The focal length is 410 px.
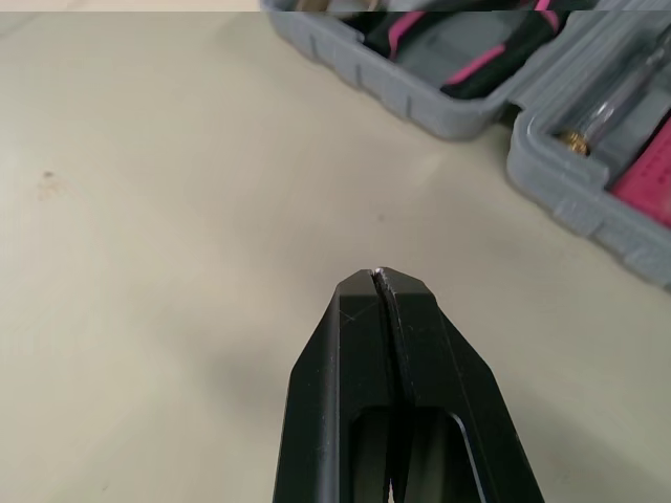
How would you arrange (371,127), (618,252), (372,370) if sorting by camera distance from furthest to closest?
(371,127), (618,252), (372,370)

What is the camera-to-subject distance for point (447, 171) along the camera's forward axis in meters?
0.17

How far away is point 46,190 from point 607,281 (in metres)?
0.24

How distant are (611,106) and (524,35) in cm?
4.9

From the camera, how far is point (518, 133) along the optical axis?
15.8 centimetres

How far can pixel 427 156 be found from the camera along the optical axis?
0.588 feet

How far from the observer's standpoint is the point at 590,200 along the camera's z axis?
0.489 ft

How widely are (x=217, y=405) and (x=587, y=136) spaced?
0.17 metres

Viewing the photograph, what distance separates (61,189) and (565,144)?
21.8 centimetres

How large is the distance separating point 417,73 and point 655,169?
10.6cm

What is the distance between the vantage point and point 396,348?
0.07 meters

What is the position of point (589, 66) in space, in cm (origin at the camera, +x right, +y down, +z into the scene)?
(10.3, -7.7, 17.0)

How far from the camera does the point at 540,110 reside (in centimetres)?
16.2

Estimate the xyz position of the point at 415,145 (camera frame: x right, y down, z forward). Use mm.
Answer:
(34, -47, 182)

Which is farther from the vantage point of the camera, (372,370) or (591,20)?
(591,20)

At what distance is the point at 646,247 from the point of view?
144 mm

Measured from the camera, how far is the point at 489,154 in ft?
0.59

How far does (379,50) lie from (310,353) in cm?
16.8

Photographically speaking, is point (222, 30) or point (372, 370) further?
point (222, 30)

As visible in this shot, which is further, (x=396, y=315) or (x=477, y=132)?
(x=477, y=132)

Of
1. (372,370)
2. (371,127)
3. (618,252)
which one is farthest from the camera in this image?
(371,127)

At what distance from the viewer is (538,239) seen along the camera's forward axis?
6.31 inches

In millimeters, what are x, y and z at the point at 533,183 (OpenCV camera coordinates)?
(77, -27, 163)
